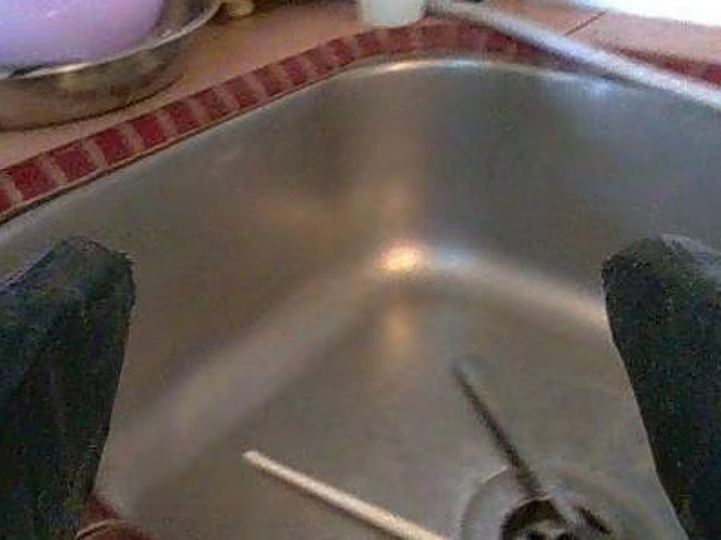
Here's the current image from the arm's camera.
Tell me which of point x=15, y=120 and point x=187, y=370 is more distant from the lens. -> point x=187, y=370
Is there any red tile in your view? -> Yes, there is red tile in view.
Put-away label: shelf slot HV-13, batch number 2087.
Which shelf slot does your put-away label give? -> Shelf slot HV-13
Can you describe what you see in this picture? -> I see the inside of a metal sink from above, with thin stick-like items in it, dark gripper fingers at both sides and a tiled counter around the rim.
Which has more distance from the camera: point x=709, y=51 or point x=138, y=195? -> Point x=709, y=51.
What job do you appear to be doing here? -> I seem to be handling thin, stick-like items in a sink.
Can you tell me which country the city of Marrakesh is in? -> Morocco
